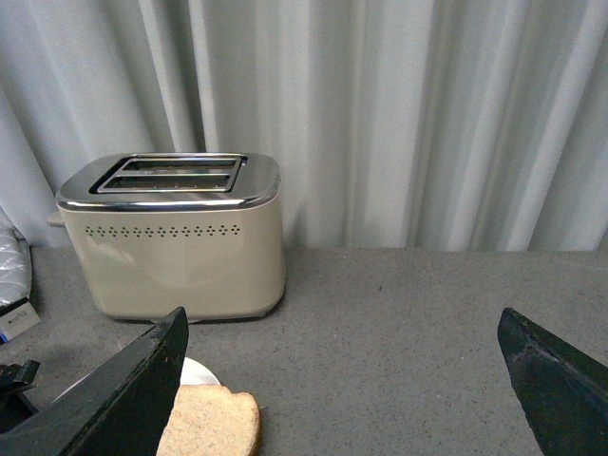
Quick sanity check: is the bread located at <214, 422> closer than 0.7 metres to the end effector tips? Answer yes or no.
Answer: Yes
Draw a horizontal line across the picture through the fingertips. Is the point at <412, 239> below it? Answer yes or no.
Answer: No
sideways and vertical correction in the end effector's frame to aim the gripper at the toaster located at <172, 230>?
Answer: Left: 15.2 centimetres and down: 13.3 centimetres
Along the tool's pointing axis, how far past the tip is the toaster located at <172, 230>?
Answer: 27.9 centimetres
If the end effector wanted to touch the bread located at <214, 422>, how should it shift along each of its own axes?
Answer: Left: 9.2 centimetres, down: 25.5 centimetres and forward: 13.6 centimetres
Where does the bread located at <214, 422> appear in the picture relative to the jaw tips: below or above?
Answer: Below
